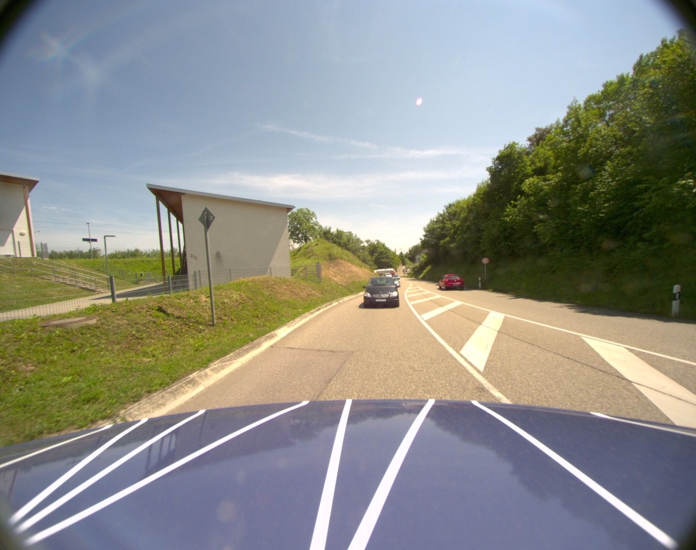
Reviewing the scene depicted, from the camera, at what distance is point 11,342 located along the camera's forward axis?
405 centimetres

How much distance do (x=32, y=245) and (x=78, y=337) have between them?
28.1 meters

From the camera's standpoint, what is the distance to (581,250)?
14.8 meters

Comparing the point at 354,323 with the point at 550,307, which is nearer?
the point at 354,323

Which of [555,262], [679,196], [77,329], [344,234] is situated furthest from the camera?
[344,234]

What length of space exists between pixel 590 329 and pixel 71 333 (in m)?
12.7

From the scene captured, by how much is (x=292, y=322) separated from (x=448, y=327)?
535 cm

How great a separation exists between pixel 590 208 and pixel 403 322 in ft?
41.8

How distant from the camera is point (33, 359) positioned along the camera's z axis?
3684 mm

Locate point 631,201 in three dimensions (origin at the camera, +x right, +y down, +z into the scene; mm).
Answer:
(12581, -3390, 10887)

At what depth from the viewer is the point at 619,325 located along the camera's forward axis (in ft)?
25.1

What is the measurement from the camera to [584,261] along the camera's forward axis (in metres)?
13.9

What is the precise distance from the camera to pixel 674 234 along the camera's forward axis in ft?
31.0

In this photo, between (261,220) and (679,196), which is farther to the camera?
(261,220)

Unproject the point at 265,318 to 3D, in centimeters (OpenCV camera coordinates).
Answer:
(-292, 140, 849)

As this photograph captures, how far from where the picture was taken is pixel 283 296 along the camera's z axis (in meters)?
12.0

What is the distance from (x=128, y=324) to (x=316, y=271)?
17.2m

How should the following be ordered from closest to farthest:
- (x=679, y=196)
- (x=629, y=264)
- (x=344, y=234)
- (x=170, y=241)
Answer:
(x=679, y=196) < (x=629, y=264) < (x=170, y=241) < (x=344, y=234)

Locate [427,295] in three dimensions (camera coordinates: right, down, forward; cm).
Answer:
(657, 148, 2053)

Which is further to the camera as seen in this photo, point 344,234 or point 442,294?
point 344,234

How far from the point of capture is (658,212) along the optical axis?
9.28 m

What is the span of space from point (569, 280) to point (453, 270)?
85.6 ft

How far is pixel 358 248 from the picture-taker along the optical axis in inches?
2913
